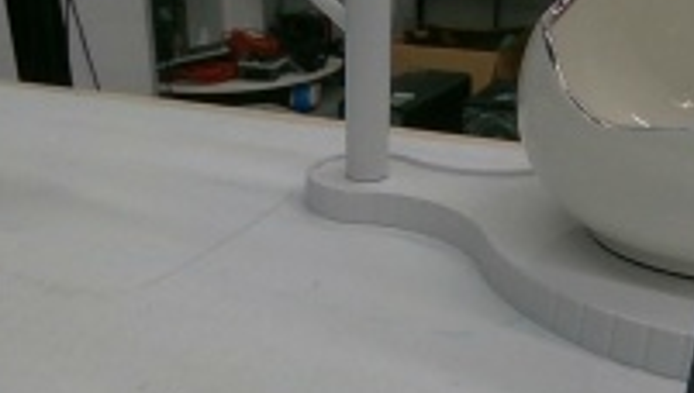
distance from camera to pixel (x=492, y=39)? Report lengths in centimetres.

292.1

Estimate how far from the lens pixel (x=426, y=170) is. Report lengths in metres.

0.367

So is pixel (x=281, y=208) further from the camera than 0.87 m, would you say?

Nope.

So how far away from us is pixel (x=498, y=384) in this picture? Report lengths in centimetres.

22.4

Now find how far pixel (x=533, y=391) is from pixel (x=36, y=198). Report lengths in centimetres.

26.6

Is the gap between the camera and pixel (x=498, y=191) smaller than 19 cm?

Nope.

